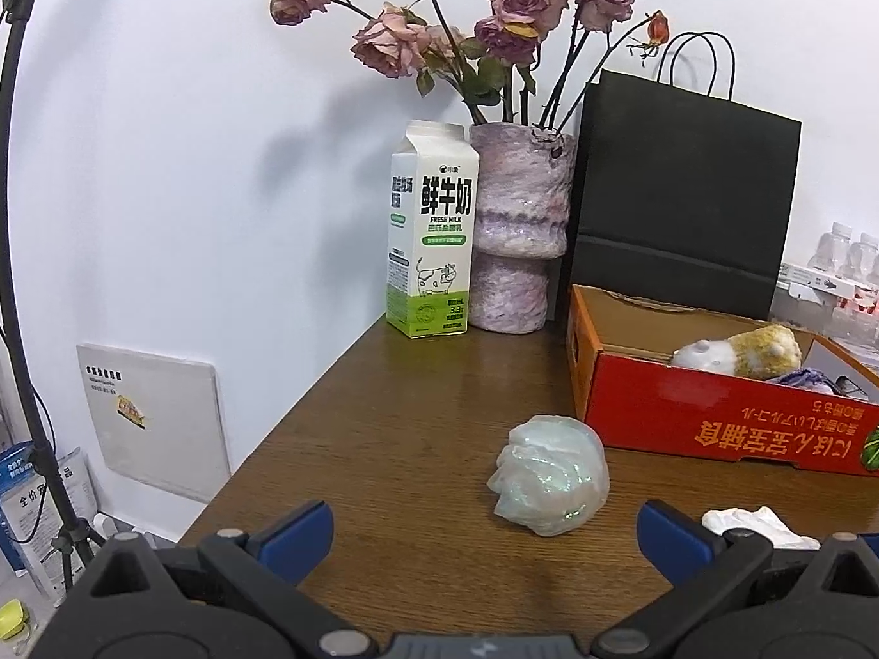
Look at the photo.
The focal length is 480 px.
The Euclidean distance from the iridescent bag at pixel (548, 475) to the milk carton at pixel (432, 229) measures 32.4 cm.
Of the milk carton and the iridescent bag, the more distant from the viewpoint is the milk carton.
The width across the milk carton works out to 9.1 cm.
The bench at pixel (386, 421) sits 34.1 cm from the camera.
